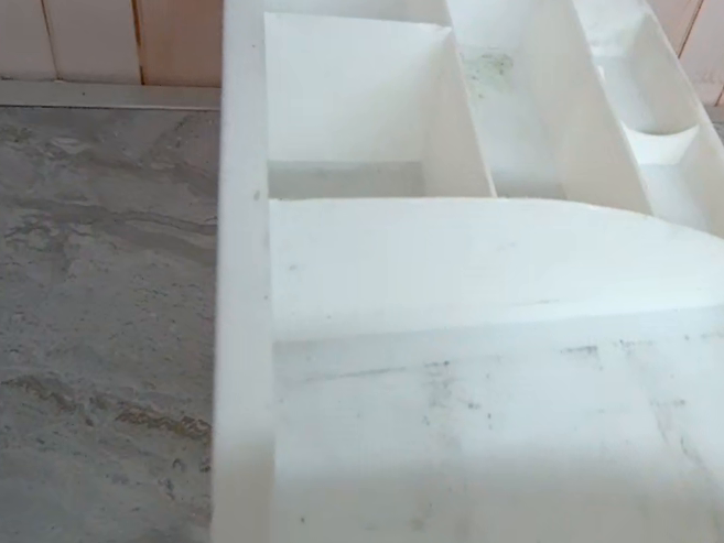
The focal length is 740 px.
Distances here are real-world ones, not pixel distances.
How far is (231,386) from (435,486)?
0.066 meters

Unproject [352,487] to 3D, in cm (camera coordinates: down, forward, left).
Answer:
(4.7, 19.1, 0.0)

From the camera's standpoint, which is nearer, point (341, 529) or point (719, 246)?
point (341, 529)

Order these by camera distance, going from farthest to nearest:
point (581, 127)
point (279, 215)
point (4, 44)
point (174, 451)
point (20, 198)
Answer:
point (4, 44) > point (20, 198) > point (174, 451) > point (581, 127) > point (279, 215)

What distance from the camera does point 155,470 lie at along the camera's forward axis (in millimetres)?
408

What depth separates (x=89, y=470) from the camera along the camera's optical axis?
0.407 metres

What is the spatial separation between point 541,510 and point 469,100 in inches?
4.14

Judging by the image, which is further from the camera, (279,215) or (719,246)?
(719,246)

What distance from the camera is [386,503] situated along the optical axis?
19.0cm

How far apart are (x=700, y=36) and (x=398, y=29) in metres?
0.466

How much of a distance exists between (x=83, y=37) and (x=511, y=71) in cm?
35.9

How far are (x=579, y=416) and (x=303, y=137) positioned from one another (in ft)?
0.378

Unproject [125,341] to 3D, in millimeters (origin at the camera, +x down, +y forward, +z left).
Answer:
(30, 443, 112)

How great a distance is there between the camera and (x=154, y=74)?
57.0 centimetres

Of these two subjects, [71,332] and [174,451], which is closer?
[174,451]

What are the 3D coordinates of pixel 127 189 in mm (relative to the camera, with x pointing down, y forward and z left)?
(-49, 498, 129)

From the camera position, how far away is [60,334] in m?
0.444

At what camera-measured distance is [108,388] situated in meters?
0.429

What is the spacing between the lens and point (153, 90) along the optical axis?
21.64 inches

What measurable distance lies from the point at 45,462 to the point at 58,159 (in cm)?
17.7

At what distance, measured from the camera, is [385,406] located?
0.203 m

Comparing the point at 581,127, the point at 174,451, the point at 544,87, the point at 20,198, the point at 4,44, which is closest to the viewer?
the point at 581,127

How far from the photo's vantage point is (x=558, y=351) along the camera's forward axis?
214 millimetres
